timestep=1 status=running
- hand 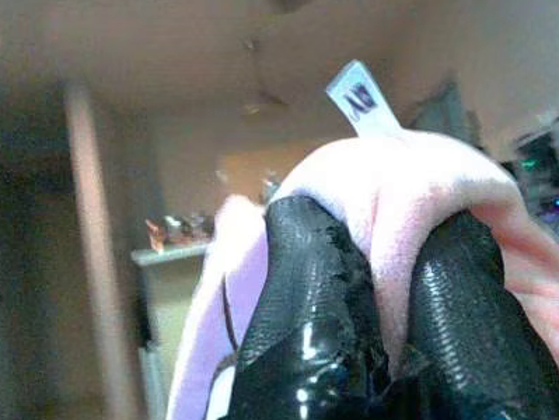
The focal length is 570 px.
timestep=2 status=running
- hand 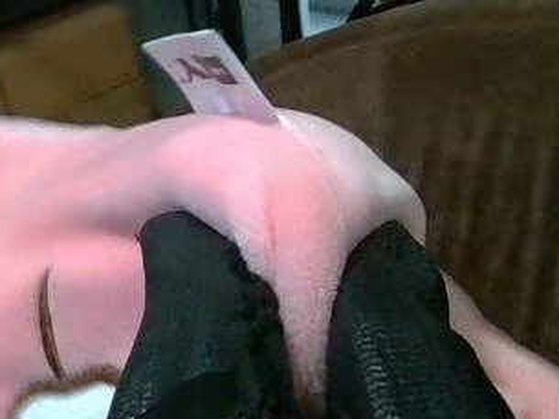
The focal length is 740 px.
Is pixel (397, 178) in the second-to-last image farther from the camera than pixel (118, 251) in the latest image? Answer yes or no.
No
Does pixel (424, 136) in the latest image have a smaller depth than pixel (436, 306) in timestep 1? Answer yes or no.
No
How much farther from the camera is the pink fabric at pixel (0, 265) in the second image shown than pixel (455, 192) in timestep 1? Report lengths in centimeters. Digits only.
4.9
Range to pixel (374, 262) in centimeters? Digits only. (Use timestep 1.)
7.1
